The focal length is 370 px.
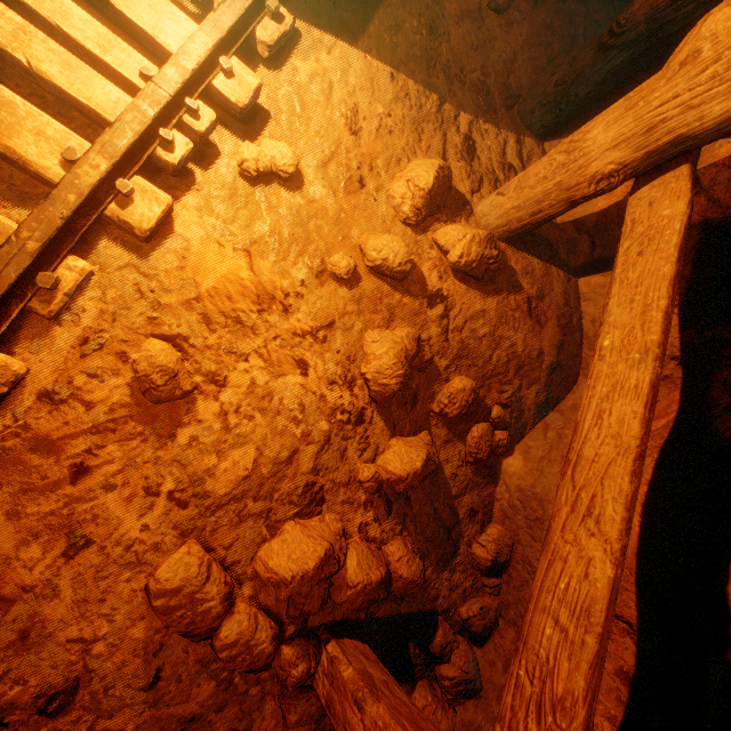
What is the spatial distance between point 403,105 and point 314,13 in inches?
25.7

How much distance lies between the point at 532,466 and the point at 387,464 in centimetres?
101

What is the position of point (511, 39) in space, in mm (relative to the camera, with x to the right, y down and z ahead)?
(1130, -2530, 2836)

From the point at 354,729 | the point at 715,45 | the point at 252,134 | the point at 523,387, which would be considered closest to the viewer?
the point at 354,729

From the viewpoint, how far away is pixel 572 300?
8.23 feet

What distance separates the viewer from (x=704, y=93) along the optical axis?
1.40 meters

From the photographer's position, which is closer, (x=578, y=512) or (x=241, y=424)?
(x=578, y=512)

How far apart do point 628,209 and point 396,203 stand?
115 centimetres

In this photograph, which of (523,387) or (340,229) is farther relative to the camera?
(523,387)

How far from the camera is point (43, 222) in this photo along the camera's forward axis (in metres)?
1.24

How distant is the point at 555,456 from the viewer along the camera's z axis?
2191 millimetres

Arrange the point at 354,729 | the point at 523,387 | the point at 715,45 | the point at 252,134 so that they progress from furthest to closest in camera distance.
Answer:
the point at 523,387 → the point at 252,134 → the point at 715,45 → the point at 354,729

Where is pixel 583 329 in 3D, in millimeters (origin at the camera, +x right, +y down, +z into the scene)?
(1493, -247, 2508)

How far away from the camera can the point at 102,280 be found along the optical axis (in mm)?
1439

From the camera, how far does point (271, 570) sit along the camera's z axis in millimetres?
1398

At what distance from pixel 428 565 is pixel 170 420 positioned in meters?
1.55

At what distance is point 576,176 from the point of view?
1859 millimetres

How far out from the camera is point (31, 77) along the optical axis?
4.58 ft

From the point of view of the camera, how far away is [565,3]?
3113mm

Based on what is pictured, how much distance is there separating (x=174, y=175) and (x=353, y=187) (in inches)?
36.1

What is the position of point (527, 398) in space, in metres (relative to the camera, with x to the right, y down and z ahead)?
(1.06, 0.21, 2.39)

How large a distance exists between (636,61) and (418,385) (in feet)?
8.00
